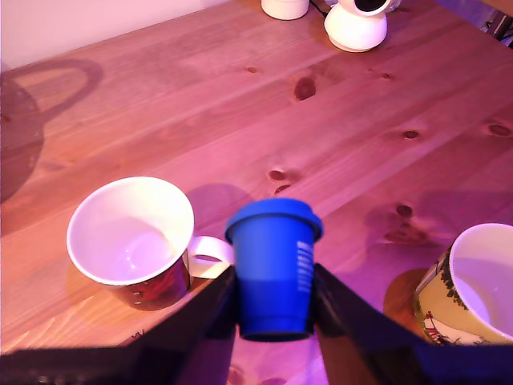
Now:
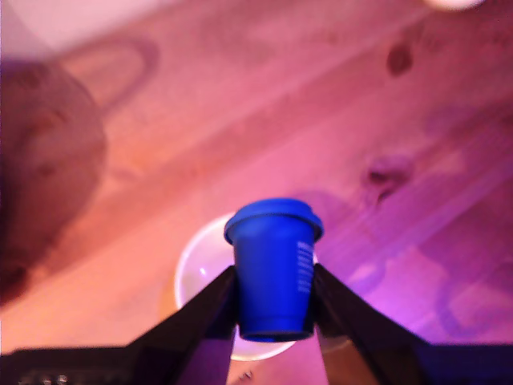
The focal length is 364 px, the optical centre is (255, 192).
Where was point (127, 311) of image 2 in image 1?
[34, 277]
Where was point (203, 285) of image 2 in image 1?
[100, 242]
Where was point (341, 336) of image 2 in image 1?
on the gripper
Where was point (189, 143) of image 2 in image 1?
[117, 142]
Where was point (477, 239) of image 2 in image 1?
[354, 224]
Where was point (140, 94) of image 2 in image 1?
[79, 103]
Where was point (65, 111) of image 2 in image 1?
[9, 113]
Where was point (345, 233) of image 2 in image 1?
hidden
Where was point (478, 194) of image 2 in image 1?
[359, 190]
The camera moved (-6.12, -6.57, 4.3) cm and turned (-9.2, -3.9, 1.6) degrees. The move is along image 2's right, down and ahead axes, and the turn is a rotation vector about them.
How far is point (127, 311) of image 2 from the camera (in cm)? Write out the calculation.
Match in image 1: (34, 277)
Lens distortion: small
Corrected for the turn = (34, 277) rotated by (9.2, 3.9, -1.6) degrees = (73, 220)
Parallax in y = 220 - 311 = -91 px
Pixels from centre = 220 - 192 = 28 px
Depth = (focal length * move down - pixels from centre * move ahead) / parallax = (364 * (-6.57) - 28 * 4.3) / (-91) = (-2391.48 - 120.4) / (-91) = -2511.88 / (-91) = 27.6 cm
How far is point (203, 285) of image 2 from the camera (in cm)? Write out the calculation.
Match in image 1: (100, 242)
Lens distortion: small
Corrected for the turn = (100, 242) rotated by (9.2, 3.9, -1.6) degrees = (130, 187)
Parallax in y = 187 - 285 = -98 px
Pixels from centre = 187 - 192 = -5 px
Depth = (focal length * move down - pixels from centre * move ahead) / parallax = (364 * (-6.57) - (-5) * 4.3) / (-98) = (-2391.48 - (-21.5)) / (-98) = -2369.98 / (-98) = 24.2 cm
